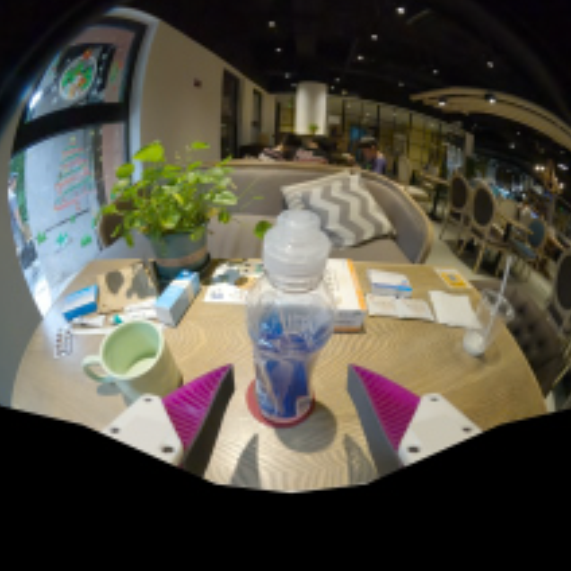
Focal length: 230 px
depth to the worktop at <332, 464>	8.3 inches
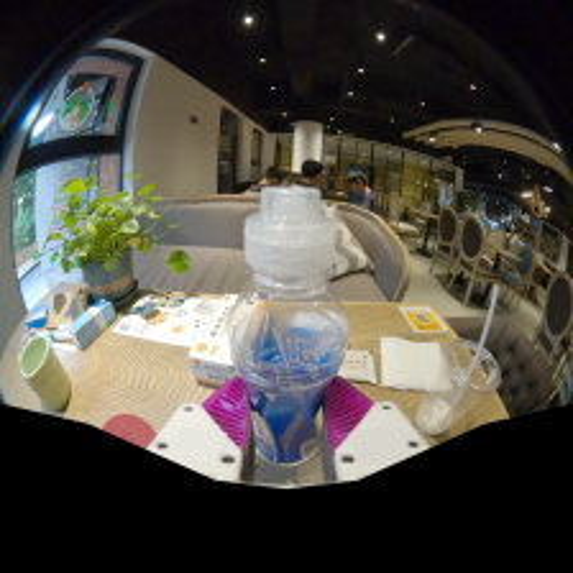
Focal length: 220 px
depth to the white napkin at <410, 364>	12.4 inches
